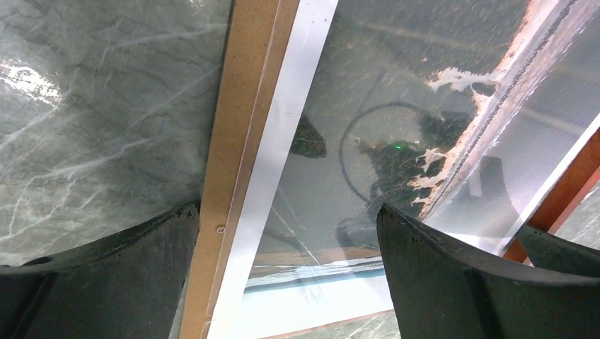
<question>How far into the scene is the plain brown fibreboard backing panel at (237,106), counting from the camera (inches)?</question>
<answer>I'd say 5.1 inches.</answer>
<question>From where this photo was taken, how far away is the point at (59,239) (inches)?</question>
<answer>Maybe 5.2 inches.</answer>
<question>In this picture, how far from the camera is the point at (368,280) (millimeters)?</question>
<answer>The point at (368,280) sits about 251 millimeters away.</answer>
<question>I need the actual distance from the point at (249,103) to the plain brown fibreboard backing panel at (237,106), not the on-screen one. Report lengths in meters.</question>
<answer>approx 0.005 meters</answer>
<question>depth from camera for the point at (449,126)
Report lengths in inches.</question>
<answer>The point at (449,126) sits about 7.4 inches away.</answer>
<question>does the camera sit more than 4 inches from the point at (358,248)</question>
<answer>Yes</answer>
